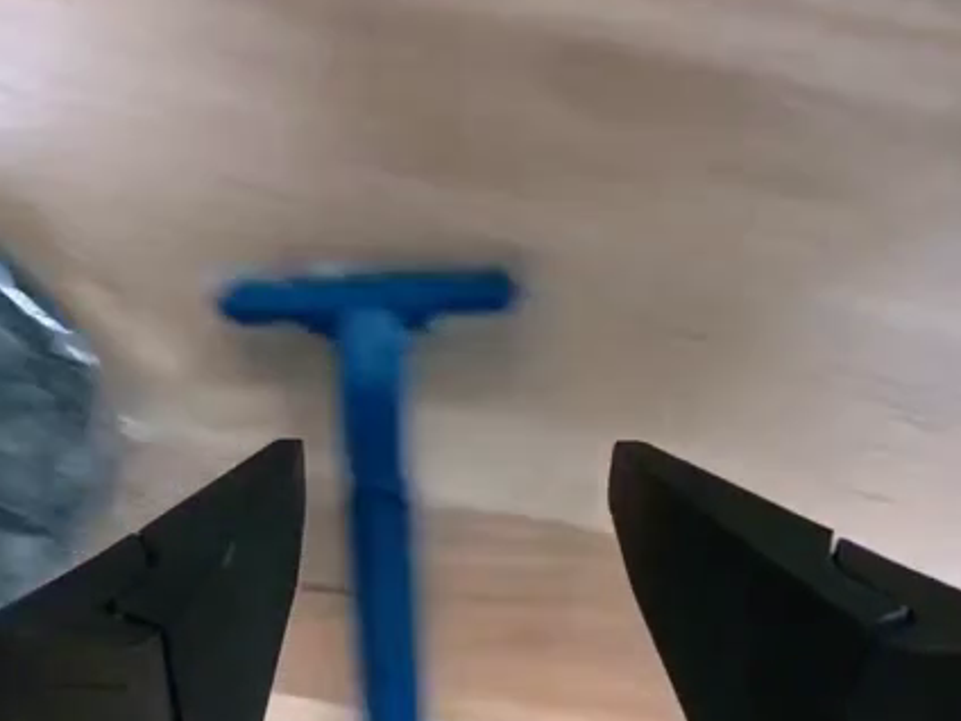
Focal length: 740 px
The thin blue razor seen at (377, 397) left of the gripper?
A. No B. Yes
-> B
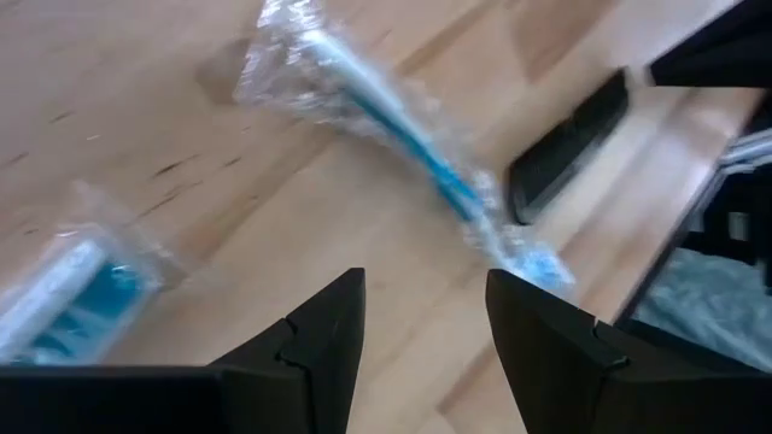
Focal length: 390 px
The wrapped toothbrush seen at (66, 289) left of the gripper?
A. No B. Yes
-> B
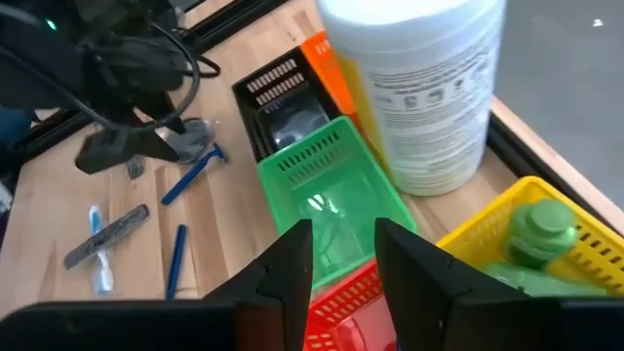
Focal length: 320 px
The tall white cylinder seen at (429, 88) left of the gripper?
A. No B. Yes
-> A
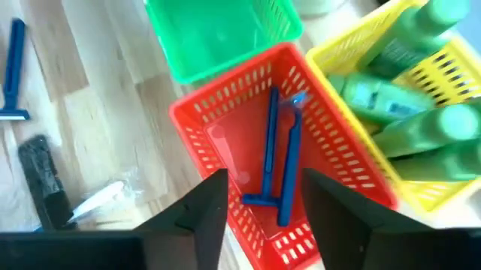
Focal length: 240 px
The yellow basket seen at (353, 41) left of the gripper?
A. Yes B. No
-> B
